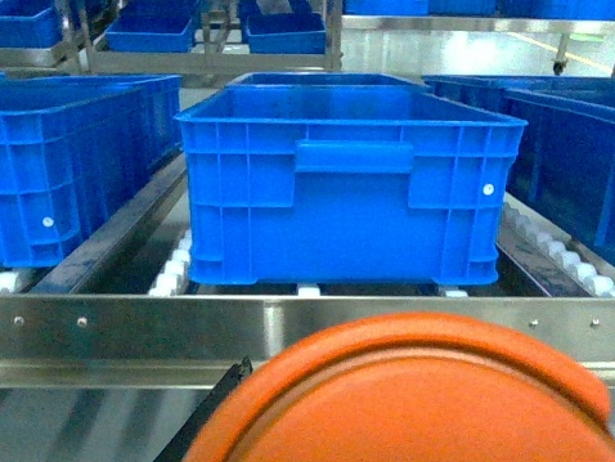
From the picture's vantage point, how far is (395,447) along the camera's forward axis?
7.6 cm

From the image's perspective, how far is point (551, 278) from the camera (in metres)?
0.502

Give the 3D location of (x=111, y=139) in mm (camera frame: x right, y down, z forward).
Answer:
(-264, -123, 698)

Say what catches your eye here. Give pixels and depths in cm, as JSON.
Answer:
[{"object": "orange cap", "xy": [418, 458], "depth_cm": 7.5}]

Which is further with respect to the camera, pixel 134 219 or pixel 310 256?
pixel 134 219

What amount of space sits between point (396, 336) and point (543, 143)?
0.753m

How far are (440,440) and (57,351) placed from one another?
468mm

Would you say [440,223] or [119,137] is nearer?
[440,223]

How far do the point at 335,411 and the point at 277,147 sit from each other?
397 mm

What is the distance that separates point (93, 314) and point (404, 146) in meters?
0.313

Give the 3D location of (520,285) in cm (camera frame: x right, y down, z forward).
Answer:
(21.5, 5.5, 52.2)

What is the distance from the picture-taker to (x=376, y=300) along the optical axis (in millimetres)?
459

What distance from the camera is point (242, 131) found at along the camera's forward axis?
0.457 meters

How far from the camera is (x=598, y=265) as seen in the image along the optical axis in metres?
0.688

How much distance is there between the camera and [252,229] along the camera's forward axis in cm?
49.3

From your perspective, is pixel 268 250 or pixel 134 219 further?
pixel 134 219

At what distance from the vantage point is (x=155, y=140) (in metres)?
1.041

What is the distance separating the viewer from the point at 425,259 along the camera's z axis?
512 millimetres
